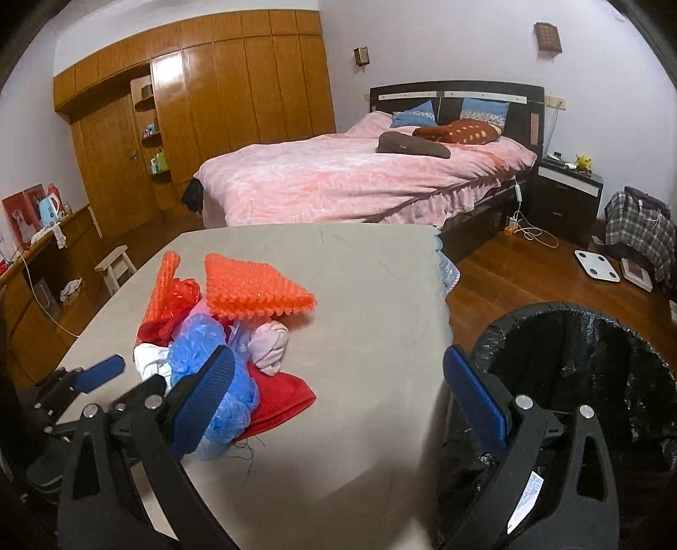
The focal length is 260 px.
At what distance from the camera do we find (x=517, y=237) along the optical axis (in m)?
1.300

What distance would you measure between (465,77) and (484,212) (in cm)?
148.6

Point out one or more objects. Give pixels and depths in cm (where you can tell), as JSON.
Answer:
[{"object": "black lined trash bin", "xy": [592, 381]}, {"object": "pink bed", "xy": [359, 177], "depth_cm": 74.9}, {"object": "wooden wardrobe", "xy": [210, 105], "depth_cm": 221.8}, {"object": "nightstand", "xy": [567, 191]}]

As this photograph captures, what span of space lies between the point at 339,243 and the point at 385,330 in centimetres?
19.5

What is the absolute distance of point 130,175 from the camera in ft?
7.710

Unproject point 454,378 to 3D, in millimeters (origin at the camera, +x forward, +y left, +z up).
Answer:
(93, -47, -41)

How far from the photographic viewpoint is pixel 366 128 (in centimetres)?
214.7

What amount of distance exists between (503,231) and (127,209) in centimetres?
404.9

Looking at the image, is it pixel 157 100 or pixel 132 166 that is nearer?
pixel 157 100

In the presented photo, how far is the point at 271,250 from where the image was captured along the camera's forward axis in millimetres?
413

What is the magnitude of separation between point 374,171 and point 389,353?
2.270 ft

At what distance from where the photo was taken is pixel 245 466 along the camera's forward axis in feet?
0.479

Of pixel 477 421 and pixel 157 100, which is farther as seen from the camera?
pixel 157 100

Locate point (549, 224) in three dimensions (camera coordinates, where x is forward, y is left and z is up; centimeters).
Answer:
(127.8, -139.4, 35.5)

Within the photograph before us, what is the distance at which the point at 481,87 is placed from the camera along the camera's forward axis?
144.0 centimetres

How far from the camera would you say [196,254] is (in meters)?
0.448

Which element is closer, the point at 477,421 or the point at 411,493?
the point at 477,421

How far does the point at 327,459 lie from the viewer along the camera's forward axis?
0.150 metres
